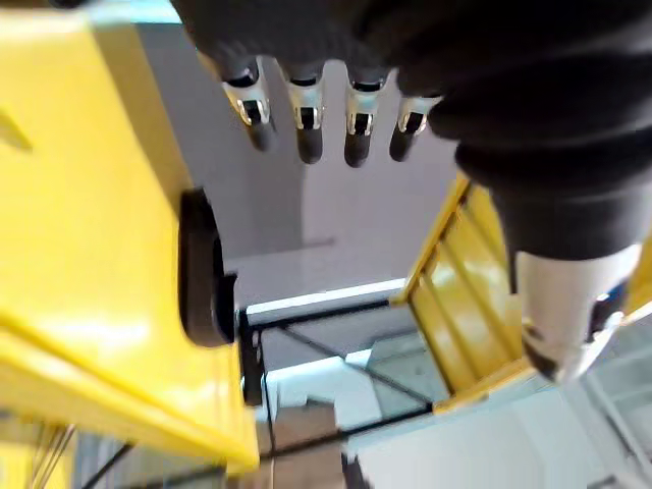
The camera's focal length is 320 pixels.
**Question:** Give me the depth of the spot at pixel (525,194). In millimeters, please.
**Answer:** Maybe 62 millimeters.

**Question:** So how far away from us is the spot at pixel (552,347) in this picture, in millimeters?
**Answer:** The camera is 87 millimeters from the spot at pixel (552,347).

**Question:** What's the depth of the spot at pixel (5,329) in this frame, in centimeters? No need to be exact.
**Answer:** Close to 16 centimeters.

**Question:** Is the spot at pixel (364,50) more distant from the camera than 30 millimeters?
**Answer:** yes

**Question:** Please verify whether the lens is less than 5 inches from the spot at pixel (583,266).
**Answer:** yes

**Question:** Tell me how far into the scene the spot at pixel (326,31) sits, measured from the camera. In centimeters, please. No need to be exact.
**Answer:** That's 8 centimeters.

